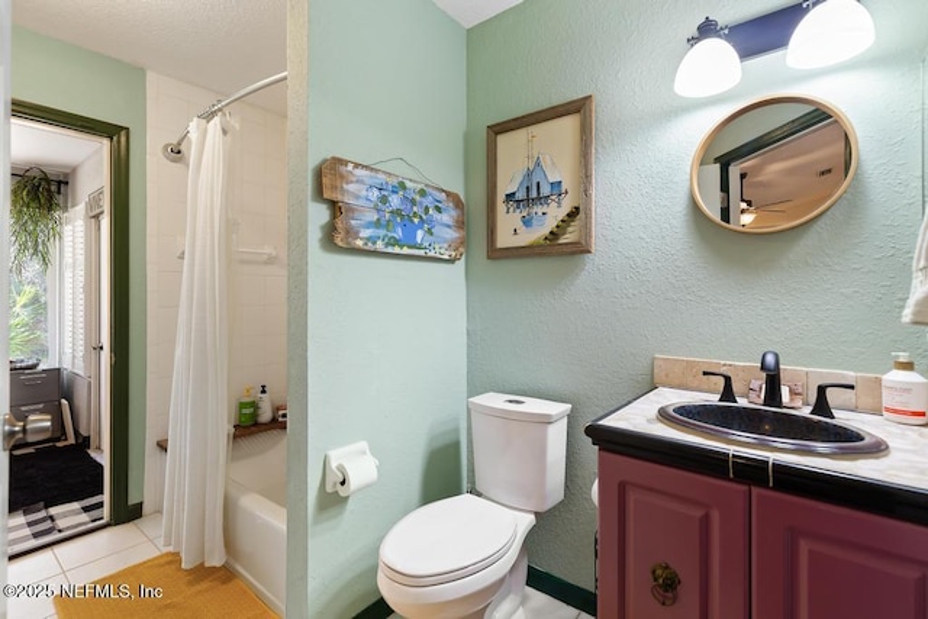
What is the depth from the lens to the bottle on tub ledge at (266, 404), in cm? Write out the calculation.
Opposite edges: (265, 384), (265, 424)
Physical size across the line of sight: about 25.1 cm
Apparent size = 424 - 384 = 40 px
Focal length: about 410 px
Distance from the camera = focal length * physical size / apparent size = 410 * 25.1 / 40 = 257.3 cm
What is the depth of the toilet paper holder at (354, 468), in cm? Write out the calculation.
Opposite edges: (350, 443), (350, 495)
Physical size across the line of sight: about 17.7 cm
Apparent size = 495 - 443 = 52 px
Distance from the camera = focal length * physical size / apparent size = 410 * 17.7 / 52 = 139.6 cm
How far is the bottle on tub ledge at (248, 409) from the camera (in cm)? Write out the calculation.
Opposite edges: (248, 386), (246, 426)
Physical size across the line of sight: about 25.2 cm
Apparent size = sqrt((248 - 246)^2 + (426 - 386)^2) = 40 px
Distance from the camera = focal length * physical size / apparent size = 410 * 25.2 / 40 = 258.3 cm
